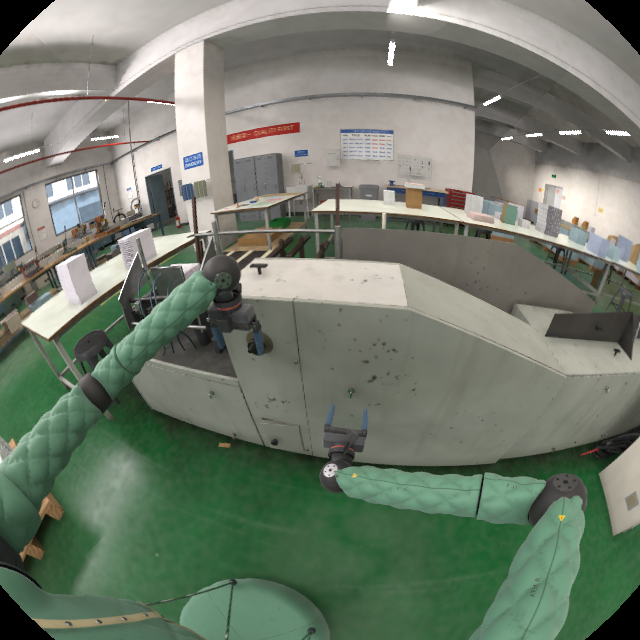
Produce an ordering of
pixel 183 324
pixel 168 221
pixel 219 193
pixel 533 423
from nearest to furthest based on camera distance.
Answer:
pixel 183 324
pixel 533 423
pixel 219 193
pixel 168 221

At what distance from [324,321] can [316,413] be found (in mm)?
418

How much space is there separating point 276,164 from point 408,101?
374.4 cm

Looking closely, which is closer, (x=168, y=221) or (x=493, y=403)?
(x=493, y=403)

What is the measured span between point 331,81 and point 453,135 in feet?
10.906

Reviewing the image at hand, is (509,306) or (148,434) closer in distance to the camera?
(509,306)

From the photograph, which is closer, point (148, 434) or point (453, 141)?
point (148, 434)

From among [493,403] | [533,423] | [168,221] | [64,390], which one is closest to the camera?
[493,403]

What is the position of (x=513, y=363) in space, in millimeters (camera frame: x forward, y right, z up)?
(590, 583, -131)

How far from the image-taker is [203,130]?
2939mm

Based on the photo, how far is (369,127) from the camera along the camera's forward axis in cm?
481.0

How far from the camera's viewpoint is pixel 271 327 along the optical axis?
0.692m

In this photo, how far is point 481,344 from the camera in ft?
1.908

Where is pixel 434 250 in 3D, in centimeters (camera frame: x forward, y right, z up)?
(99.7, 50.5, 30.6)

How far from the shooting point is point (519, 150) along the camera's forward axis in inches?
334.73

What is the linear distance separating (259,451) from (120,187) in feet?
36.512

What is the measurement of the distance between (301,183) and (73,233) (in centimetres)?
797.1

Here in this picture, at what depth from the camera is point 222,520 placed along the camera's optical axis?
0.822m

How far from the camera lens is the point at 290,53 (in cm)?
374.3

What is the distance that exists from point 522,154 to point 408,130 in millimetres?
11076

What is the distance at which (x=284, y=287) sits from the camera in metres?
0.697

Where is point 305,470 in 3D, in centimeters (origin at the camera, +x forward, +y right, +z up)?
(106.6, -7.1, -73.2)

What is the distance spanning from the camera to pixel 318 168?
223.37 inches
